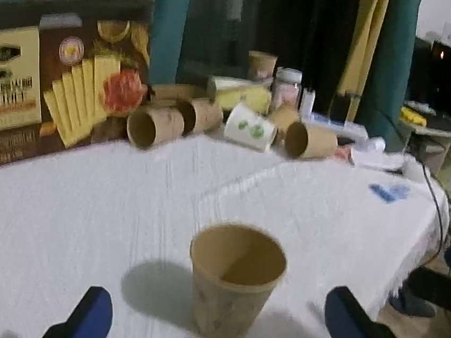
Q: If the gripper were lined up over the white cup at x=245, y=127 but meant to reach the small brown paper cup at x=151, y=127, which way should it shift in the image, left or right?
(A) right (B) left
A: B
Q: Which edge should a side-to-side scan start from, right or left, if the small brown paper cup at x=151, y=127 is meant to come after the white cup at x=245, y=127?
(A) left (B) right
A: B
